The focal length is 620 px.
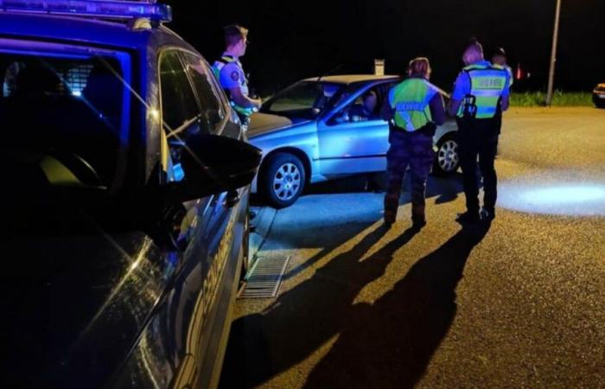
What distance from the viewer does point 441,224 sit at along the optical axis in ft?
21.6

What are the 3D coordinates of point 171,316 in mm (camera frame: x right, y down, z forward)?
(-387, 361, 1836)

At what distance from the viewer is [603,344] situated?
12.9 ft

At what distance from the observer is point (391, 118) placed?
6223 millimetres

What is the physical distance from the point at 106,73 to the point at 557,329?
128 inches

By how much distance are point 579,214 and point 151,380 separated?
251 inches

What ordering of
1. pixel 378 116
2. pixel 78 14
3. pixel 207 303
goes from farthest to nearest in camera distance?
pixel 378 116 → pixel 78 14 → pixel 207 303

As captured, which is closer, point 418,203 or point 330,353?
point 330,353

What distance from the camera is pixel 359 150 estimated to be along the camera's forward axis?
774 centimetres

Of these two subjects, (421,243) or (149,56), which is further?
(421,243)

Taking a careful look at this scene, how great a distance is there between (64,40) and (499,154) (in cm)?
961

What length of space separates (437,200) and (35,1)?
18.7ft

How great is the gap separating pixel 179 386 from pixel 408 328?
2.65 metres

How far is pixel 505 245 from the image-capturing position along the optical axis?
5.88m

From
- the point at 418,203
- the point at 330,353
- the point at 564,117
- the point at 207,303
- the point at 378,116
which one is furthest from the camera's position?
the point at 564,117

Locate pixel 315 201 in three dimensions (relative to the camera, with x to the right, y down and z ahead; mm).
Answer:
(154, 90, 7648)

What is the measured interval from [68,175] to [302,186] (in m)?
5.34

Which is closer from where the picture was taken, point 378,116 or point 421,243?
point 421,243

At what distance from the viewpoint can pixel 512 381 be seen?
3518mm

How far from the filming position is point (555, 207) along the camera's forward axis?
7254 mm

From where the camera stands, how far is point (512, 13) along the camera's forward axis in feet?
145

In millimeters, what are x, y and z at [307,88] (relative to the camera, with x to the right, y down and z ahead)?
(65, -1451, 8516)

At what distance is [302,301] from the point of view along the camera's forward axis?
15.1 ft
